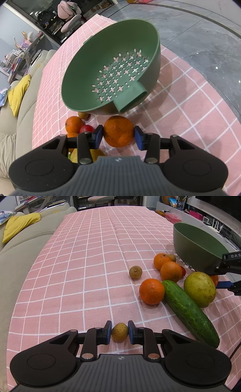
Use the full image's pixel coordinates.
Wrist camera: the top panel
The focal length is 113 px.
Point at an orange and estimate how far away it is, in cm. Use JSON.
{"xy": [118, 131], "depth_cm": 12.9}
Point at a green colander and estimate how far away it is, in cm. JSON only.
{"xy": [105, 67], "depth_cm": 27.2}
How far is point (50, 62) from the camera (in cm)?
72.1
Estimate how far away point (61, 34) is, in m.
2.00
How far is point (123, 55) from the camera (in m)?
0.26
